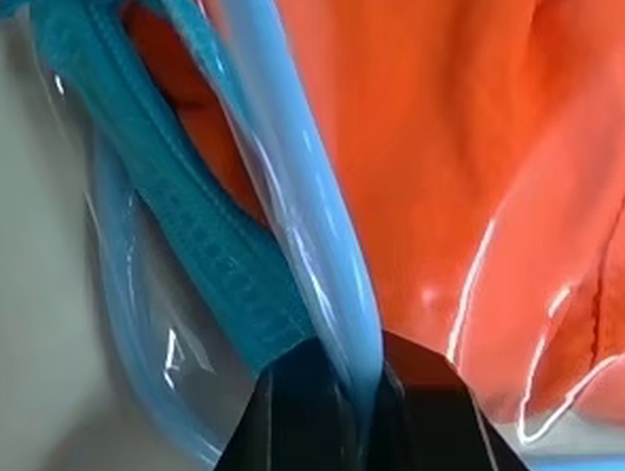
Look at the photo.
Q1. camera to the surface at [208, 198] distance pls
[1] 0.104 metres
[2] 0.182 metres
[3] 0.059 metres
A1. [1]

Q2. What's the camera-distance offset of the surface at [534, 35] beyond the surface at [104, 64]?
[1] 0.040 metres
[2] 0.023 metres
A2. [2]

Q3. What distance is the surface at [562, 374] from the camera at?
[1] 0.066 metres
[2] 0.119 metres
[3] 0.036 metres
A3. [2]

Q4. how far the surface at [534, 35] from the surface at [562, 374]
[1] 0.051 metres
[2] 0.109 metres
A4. [1]

